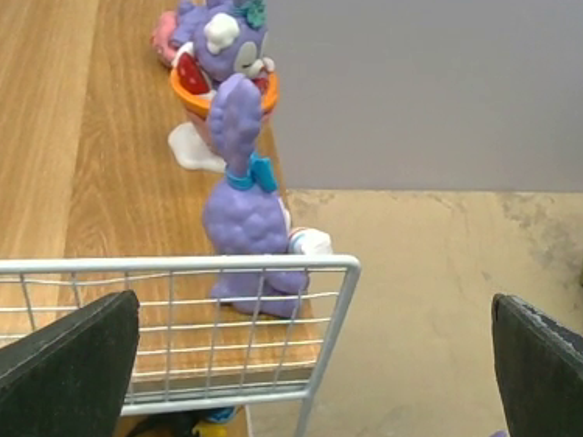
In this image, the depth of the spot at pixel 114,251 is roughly 25 cm.
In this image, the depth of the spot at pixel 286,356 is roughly 23 cm.
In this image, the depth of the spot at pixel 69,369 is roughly 11 cm.
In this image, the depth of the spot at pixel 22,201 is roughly 26 cm.
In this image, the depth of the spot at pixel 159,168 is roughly 29 cm.
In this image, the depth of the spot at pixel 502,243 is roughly 91 cm.
